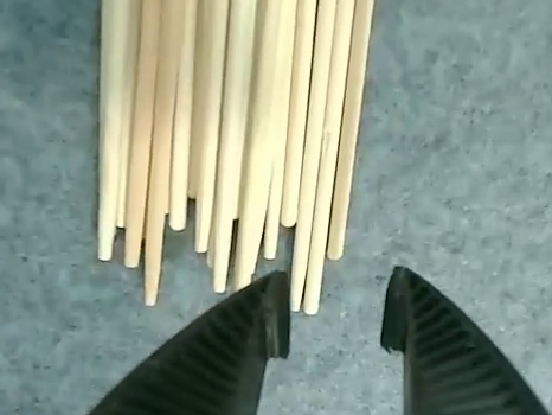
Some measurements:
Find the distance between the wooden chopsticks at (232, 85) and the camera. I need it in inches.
approx. 6.2 in
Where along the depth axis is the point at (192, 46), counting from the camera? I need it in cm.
approx. 15.8 cm
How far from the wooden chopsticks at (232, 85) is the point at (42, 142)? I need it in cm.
approx. 6.5 cm
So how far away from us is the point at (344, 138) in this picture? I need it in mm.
approx. 174 mm
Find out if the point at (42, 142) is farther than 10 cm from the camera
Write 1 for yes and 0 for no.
1
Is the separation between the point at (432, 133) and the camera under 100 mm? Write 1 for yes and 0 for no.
0
